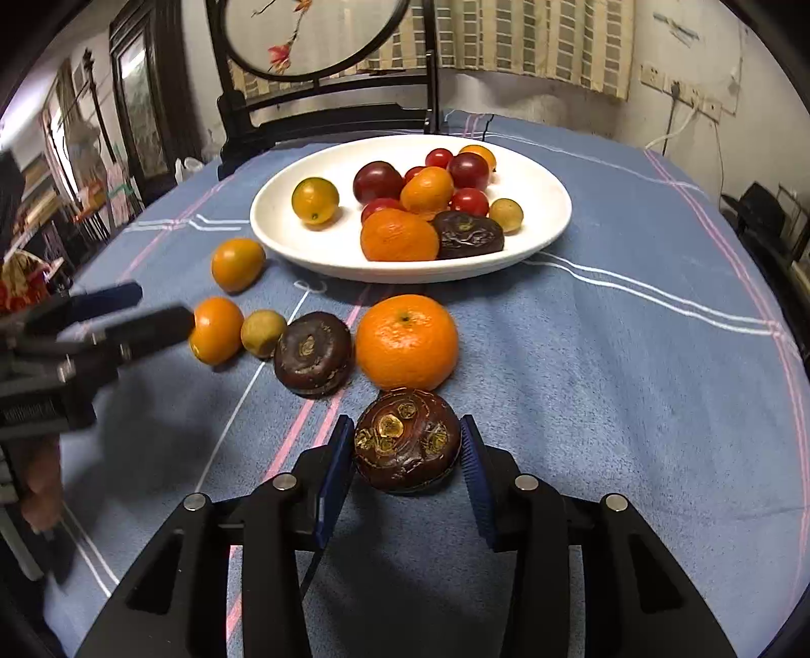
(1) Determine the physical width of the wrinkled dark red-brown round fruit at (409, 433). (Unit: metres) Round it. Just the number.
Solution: 0.04
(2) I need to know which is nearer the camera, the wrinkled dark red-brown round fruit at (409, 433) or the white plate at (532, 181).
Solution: wrinkled dark red-brown round fruit
